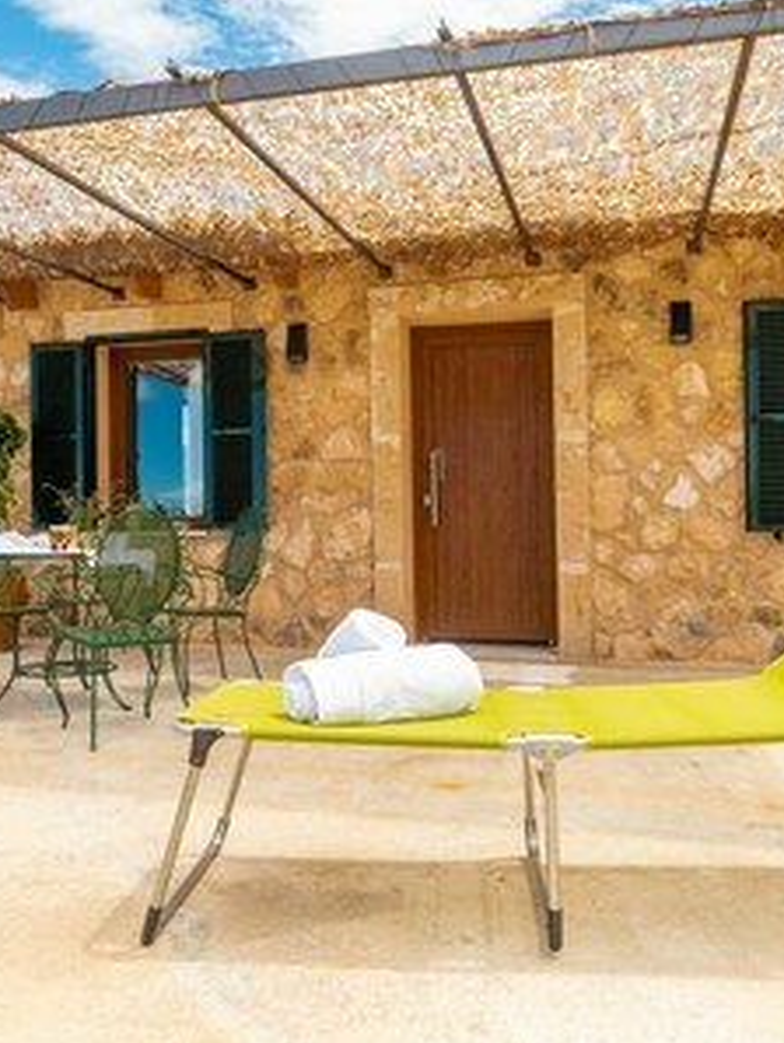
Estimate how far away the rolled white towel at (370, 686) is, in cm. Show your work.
Edges: (280, 695), (482, 676)
Real size ≈ 39.8 cm
Size in pixels = √((482 - 280)² + (695 - 676)²) = 203 px
Focal length ≈ 990 px
Depth = focal length · real size / size in pixels = 990 · 39.8 / 203 = 194.1 cm
